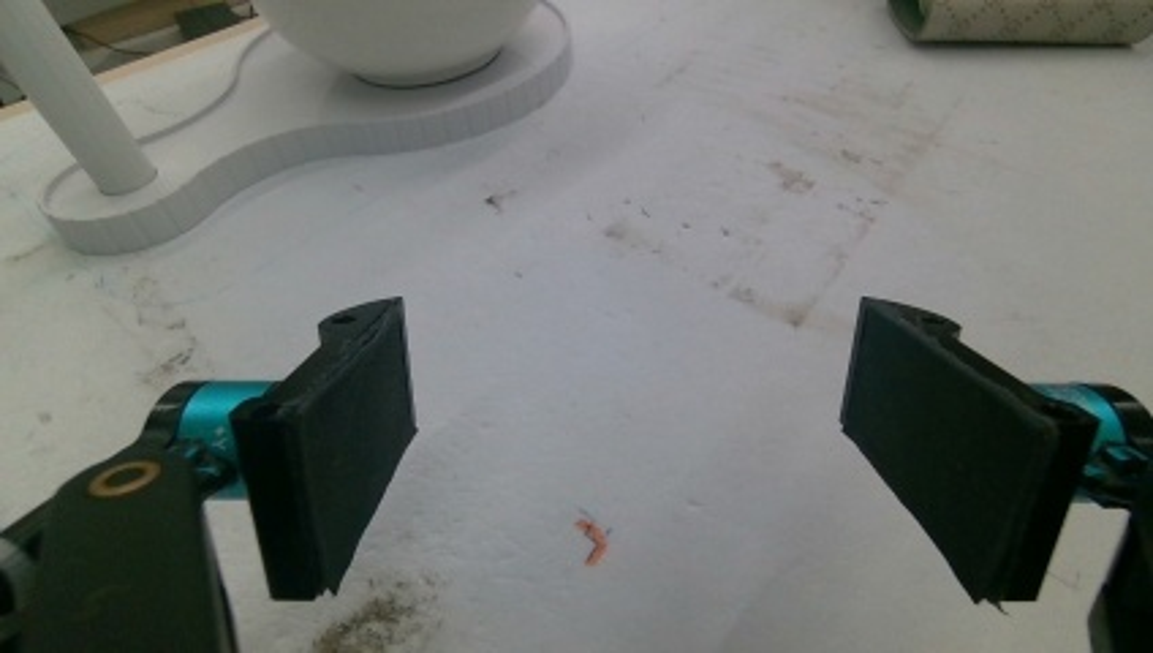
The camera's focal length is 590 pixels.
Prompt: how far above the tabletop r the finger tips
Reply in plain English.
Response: To bring its tips level with the tabletop, the hand must descend 4.8 cm.

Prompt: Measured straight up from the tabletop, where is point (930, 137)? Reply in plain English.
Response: Measured up from the tabletop, point (930, 137) is at 0.0 cm.

